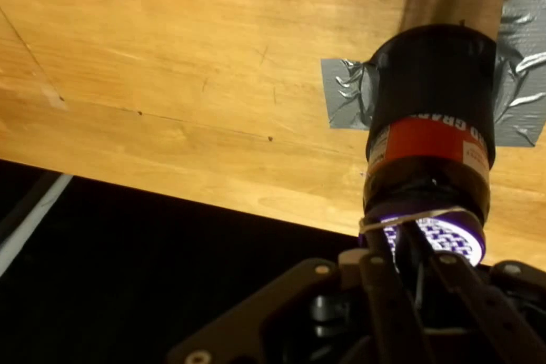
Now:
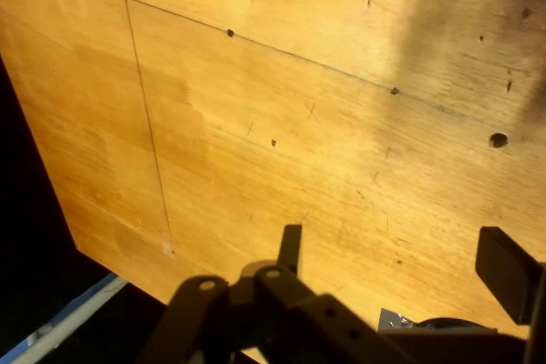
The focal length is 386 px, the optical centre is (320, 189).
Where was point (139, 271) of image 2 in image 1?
[42, 147]
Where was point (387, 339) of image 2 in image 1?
on the gripper
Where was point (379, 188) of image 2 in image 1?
out of view
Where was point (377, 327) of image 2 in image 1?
[325, 92]
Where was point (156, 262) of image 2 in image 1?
[54, 126]
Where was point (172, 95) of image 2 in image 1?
out of view
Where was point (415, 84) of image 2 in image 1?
out of view
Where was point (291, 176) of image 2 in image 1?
out of view
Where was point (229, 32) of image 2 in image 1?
out of view
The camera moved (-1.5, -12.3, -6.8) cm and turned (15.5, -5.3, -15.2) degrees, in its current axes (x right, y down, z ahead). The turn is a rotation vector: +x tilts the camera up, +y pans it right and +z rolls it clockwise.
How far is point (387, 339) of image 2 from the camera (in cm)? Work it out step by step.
Match in image 1: it moves with the camera, so can't triangulate
Depth ≈ 8.7 cm
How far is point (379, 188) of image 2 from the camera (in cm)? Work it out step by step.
Match in image 1: out of view, so can't triangulate
Depth ≈ 28.7 cm
